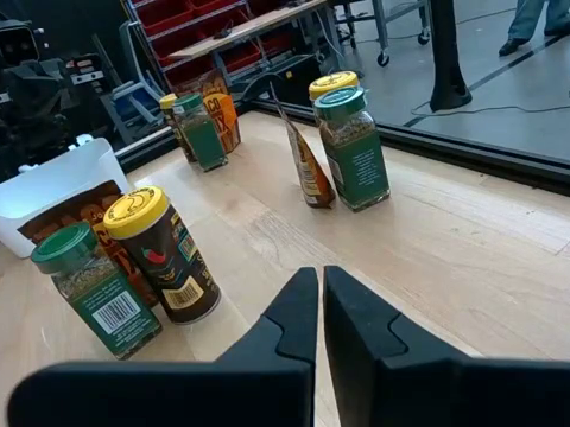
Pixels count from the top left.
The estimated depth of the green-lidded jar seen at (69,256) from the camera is 26 centimetres.
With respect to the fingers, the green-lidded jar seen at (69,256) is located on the left.
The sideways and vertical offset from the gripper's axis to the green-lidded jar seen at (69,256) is 16 centimetres left and 6 centimetres down.
